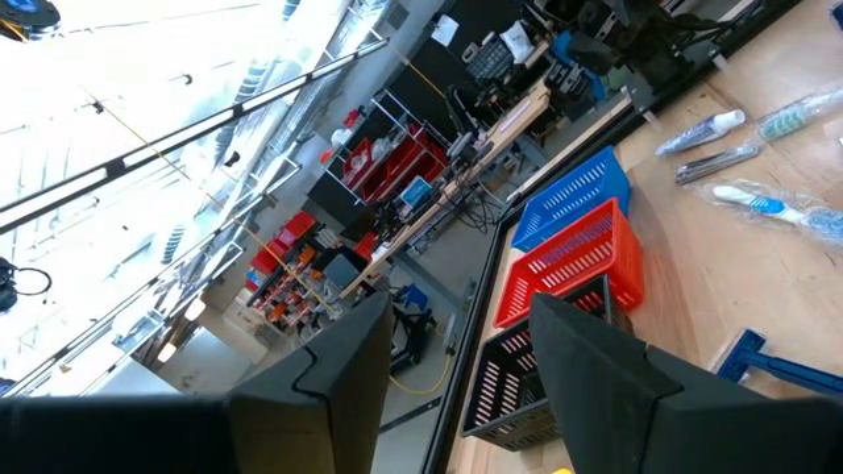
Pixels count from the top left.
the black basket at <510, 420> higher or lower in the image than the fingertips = Lower
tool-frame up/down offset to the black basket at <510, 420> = Down: 7.5 inches
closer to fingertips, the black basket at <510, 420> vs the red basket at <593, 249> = The black basket
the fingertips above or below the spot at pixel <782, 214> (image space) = Below
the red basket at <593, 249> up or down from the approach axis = Down
